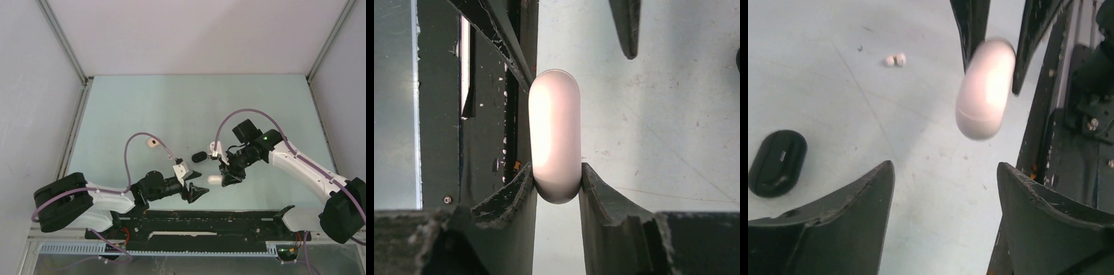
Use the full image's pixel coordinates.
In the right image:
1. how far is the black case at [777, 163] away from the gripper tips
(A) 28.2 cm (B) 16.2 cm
B
